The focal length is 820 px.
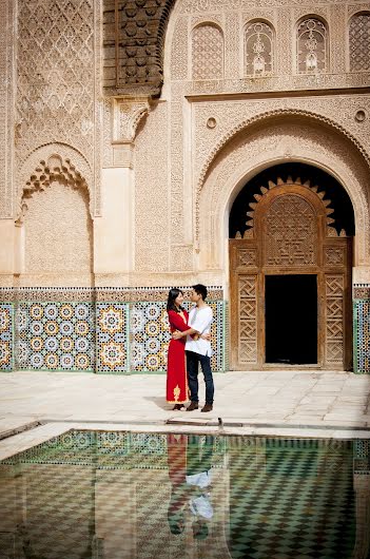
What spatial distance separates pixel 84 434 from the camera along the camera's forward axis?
5176mm

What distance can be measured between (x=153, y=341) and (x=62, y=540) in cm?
559

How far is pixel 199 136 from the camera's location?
8724 mm

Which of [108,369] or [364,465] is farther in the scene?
[108,369]

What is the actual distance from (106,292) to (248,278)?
1549mm

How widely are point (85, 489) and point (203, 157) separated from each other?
5.42 m

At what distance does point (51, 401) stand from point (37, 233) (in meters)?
2.97

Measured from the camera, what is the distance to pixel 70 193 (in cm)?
896

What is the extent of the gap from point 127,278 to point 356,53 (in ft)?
10.9

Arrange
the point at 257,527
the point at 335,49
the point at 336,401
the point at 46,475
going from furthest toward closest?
the point at 335,49 → the point at 336,401 → the point at 46,475 → the point at 257,527

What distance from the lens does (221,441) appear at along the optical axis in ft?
16.2

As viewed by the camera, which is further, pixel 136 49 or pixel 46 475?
pixel 136 49

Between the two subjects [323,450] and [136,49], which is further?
[136,49]

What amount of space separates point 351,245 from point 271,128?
4.94ft

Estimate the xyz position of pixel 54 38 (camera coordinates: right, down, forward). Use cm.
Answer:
(-141, -261, 890)

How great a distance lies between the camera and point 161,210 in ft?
28.4

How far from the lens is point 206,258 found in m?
8.85

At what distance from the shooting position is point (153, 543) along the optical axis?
9.62 ft

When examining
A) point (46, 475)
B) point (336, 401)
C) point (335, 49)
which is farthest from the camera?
point (335, 49)

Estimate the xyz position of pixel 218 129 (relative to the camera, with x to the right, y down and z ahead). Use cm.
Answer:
(36, -159, 868)

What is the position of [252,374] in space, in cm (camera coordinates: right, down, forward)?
(70, 99, 853)

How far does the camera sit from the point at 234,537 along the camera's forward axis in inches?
118

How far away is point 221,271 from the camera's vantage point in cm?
872
